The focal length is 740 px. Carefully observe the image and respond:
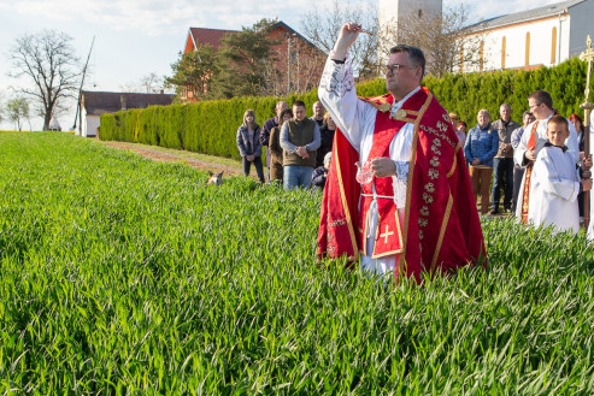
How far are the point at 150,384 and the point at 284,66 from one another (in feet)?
171

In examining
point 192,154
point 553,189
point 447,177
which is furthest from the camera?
point 192,154

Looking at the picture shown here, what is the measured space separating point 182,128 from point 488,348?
36054mm

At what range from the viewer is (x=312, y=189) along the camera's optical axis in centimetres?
909

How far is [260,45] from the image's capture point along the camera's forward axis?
172ft

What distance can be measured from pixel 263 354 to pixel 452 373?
2.78 feet

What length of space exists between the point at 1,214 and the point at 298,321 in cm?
494

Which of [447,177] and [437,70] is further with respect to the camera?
[437,70]

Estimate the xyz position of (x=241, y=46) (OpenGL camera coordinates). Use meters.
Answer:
(-3.81, 10.58, -52.16)

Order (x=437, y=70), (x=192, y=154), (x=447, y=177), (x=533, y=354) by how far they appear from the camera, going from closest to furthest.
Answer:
(x=533, y=354) → (x=447, y=177) → (x=192, y=154) → (x=437, y=70)

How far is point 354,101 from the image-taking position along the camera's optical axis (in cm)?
456

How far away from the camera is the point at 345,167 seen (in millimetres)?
4736

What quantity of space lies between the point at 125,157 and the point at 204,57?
4354 cm

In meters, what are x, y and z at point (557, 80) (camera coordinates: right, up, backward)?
(4.52, 2.06, -12.52)

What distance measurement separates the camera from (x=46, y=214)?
7.47m

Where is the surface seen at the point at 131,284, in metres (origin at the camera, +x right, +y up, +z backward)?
(-0.89, -0.47, -4.08)

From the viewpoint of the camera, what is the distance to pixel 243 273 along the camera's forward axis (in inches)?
164

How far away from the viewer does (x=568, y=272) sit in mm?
4462

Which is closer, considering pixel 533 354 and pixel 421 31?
pixel 533 354

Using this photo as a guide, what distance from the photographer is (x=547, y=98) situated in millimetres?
7519

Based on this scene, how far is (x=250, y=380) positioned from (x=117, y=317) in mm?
969

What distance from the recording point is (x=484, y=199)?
40.9 ft

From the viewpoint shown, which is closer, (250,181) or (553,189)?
(553,189)
